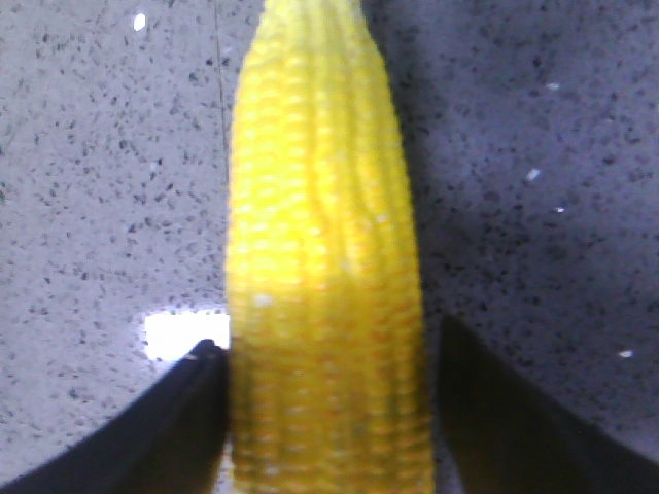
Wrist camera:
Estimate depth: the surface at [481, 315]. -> 0.147 m
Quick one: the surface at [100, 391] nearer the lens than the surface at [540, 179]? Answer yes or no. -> no
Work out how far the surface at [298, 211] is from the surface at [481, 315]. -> 0.070 m
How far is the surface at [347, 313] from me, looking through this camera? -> 0.107 m
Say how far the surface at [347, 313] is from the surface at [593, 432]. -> 0.049 m
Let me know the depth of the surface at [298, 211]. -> 0.108 m
